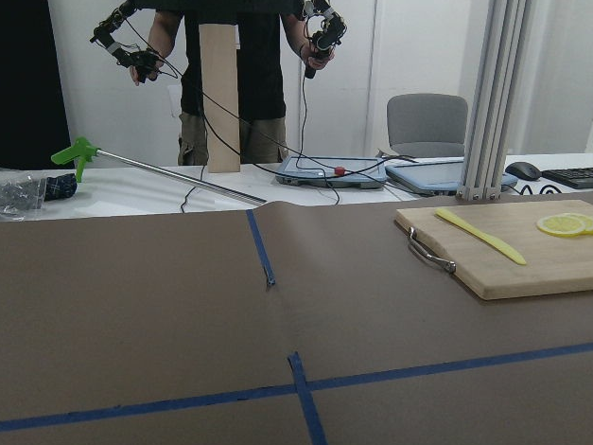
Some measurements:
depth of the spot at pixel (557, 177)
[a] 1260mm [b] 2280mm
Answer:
[a] 1260mm
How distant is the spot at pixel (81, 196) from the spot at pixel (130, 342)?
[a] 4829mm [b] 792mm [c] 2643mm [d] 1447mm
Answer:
[b] 792mm
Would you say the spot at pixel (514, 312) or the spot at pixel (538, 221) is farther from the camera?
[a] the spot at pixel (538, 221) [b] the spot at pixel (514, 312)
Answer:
[a] the spot at pixel (538, 221)
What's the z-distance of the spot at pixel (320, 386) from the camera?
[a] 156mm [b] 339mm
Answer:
[b] 339mm
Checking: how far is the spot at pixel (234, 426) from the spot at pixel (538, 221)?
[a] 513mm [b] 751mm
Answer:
[a] 513mm
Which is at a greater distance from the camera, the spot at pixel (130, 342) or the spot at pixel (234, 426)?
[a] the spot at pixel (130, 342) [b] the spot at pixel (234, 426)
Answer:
[a] the spot at pixel (130, 342)
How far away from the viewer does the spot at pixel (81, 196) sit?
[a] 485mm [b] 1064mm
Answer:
[b] 1064mm
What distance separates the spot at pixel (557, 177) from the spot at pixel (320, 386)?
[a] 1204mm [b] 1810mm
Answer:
[a] 1204mm
